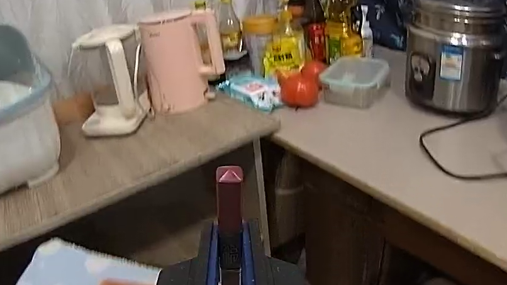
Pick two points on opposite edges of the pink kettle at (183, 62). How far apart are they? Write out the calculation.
Physical size ≈ 23.9 cm
Edge pixels: (175, 10), (192, 109)
Apparent size = √((192 - 175)² + (109 - 10)²) = 100 px
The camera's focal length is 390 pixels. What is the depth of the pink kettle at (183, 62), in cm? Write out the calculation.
Depth = focal length · physical size / apparent size = 390 · 23.9 / 100 = 93.2 cm
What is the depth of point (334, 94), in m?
0.908
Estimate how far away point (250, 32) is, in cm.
105.1
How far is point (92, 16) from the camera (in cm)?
90.1
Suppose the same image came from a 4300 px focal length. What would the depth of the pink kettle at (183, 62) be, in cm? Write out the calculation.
Depth = focal length · physical size / apparent size = 4300 · 23.9 / 100 = 1027.7 cm
